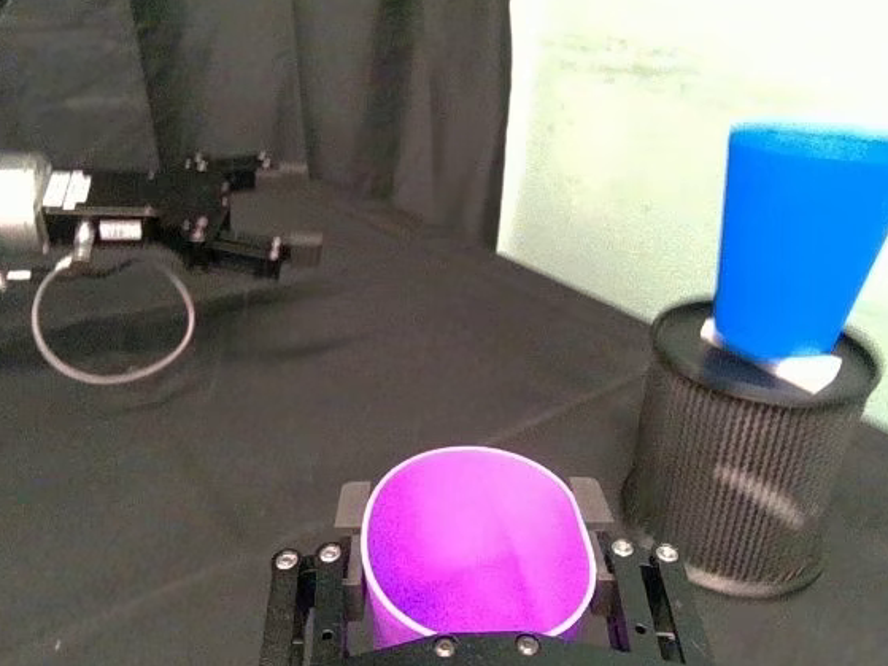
closer one (the blue cup at (809, 261), the purple cup at (467, 563)):
the purple cup
the blue cup at (809, 261) → the purple cup at (467, 563) length:
157 mm
longest extent of the blue cup at (809, 261):
91 mm
